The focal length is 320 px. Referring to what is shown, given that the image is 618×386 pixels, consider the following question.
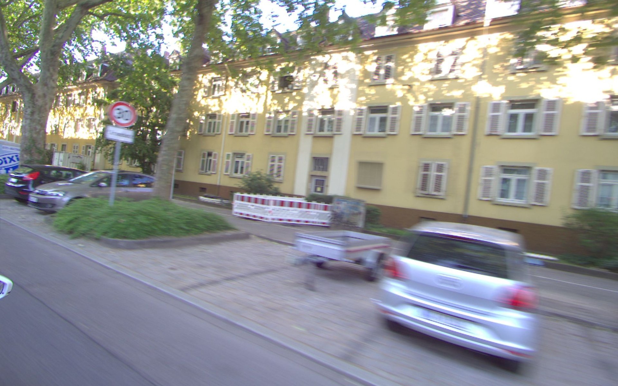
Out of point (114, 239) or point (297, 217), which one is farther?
point (297, 217)

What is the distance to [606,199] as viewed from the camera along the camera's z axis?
1287 centimetres

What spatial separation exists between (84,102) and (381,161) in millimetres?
34740

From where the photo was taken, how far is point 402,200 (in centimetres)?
1689

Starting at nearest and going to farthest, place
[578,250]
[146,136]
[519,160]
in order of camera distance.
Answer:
[578,250] → [519,160] → [146,136]

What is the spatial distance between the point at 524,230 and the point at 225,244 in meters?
12.8

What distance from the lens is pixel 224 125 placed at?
24.2 meters

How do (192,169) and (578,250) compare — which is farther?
(192,169)

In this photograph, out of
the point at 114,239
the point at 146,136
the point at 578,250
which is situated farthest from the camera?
the point at 146,136

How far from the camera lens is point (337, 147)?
61.9 ft

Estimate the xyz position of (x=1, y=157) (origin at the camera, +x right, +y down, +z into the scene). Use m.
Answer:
(-14.24, -1.98, 14.65)

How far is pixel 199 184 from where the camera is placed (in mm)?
25304

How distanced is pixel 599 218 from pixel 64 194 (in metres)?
17.1

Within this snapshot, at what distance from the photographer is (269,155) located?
21.7 m

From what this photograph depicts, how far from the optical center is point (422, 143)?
16476mm

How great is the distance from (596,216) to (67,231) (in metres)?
15.9

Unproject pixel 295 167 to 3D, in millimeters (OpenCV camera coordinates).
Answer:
(-937, -2108, 20560)

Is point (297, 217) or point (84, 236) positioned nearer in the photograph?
point (84, 236)

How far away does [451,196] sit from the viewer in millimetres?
15585

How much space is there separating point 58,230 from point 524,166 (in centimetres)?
1695

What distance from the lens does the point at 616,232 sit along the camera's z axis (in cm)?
1158

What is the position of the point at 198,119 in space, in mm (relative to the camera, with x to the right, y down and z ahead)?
(-9094, -6467, 25815)

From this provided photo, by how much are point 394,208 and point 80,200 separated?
44.9ft
